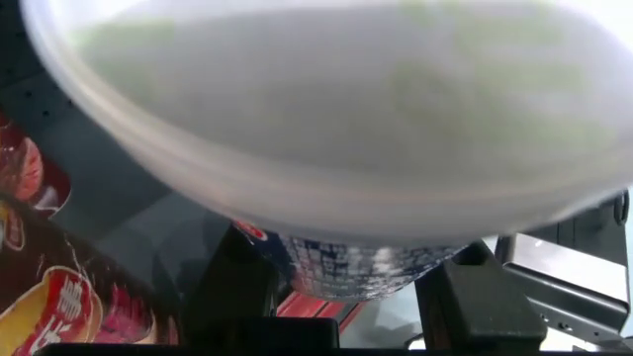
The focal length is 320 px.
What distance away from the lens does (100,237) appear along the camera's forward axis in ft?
0.827

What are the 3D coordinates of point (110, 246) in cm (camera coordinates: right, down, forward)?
(-16.2, 5.2, 25.0)

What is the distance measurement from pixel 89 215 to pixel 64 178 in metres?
0.041

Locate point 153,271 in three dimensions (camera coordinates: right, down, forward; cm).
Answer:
(-12.5, 7.0, 24.6)

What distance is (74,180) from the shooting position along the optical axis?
0.889 feet

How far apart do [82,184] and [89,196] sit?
0.044ft

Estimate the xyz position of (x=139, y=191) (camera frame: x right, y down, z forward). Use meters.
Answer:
(-0.153, 0.009, 0.278)

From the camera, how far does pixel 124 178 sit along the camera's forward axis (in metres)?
0.280

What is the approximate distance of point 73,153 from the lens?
0.283 meters

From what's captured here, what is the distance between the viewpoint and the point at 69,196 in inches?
10.37

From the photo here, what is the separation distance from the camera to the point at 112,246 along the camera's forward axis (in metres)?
0.250

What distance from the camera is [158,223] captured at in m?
0.266

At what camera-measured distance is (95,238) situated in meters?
0.251

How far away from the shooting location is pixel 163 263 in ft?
0.823
